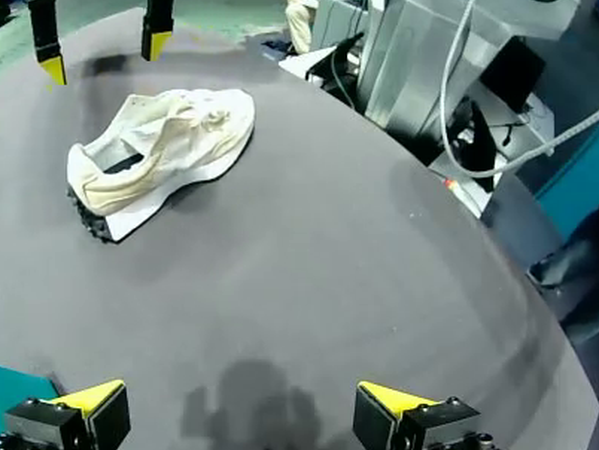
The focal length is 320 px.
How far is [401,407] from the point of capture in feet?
0.270

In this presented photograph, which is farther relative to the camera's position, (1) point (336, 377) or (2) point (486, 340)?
(2) point (486, 340)

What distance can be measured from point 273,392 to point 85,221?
0.960ft

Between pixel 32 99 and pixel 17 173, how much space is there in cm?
25.3

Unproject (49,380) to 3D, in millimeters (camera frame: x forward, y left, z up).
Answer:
(227, 264, -158)

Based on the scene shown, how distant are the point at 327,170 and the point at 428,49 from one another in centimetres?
47.8

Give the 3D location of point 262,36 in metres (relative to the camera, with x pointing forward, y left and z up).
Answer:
(2.112, 0.223, 1.466)

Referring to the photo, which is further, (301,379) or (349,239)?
(349,239)

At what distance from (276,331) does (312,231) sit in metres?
0.135

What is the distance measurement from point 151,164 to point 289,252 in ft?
0.616

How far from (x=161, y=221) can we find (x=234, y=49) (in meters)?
0.476

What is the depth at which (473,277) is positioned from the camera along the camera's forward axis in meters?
0.415

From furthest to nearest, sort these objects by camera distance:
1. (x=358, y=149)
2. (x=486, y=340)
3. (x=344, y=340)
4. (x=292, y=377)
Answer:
(x=358, y=149)
(x=486, y=340)
(x=344, y=340)
(x=292, y=377)

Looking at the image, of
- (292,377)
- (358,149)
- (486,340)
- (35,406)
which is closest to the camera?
(35,406)

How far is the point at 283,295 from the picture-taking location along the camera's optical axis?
1.124 ft

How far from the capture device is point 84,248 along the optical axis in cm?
32.2

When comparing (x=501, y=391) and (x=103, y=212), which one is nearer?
(x=103, y=212)

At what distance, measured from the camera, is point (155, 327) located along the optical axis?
11.54 inches

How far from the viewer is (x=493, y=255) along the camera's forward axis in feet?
1.474

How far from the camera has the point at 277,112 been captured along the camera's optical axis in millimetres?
514

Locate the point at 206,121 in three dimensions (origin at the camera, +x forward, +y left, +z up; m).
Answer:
(0.363, 0.110, 0.131)

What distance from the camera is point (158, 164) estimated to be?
12.56 inches

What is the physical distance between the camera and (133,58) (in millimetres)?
569
